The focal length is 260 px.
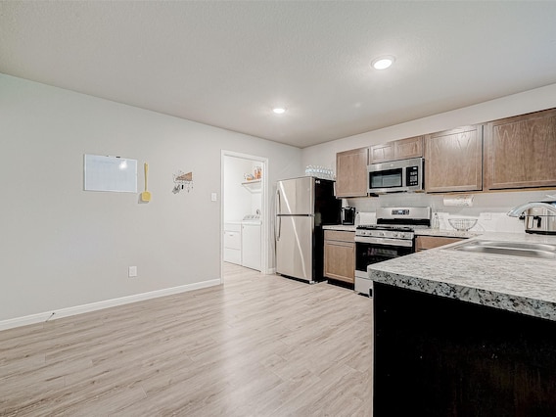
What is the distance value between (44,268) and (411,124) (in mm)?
4775

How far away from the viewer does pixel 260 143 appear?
4.62m

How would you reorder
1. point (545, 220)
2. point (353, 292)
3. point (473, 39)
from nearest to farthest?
point (473, 39) → point (545, 220) → point (353, 292)

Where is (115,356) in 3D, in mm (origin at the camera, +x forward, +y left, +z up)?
(2088, 1270, -1161)

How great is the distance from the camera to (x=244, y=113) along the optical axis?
3429mm

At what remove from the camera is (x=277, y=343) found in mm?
2216

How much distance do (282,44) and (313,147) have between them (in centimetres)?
317

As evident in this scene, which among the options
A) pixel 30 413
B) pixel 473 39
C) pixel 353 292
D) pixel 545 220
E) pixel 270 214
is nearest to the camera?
pixel 30 413

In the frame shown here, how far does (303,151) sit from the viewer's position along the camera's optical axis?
17.4 feet

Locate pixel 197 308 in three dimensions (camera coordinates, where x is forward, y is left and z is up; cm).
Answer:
(304, 93, -116)

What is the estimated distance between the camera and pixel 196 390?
168 centimetres

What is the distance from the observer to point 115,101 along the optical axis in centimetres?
319

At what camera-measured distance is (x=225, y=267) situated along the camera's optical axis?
5.30m

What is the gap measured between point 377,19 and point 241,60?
1.12 meters

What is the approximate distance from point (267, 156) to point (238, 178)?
1724 millimetres

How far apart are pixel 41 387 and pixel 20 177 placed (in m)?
2.00

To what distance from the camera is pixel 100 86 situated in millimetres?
2816

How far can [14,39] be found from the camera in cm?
208

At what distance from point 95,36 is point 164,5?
723 mm

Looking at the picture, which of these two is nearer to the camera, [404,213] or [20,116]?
[20,116]

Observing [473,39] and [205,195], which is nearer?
[473,39]

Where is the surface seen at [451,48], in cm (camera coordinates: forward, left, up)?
(198, -138, 127)
